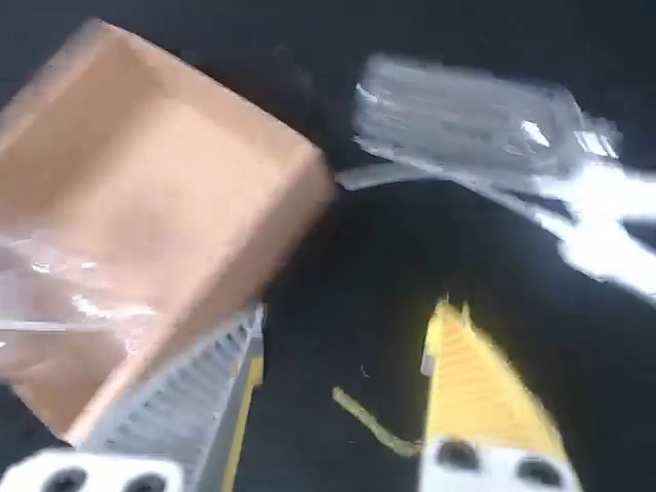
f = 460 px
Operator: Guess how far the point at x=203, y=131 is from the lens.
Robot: 29.7 centimetres
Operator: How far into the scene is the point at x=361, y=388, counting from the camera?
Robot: 22.5 centimetres
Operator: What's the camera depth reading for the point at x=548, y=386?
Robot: 20.8 centimetres
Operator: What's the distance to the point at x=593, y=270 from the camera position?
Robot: 21.5 centimetres
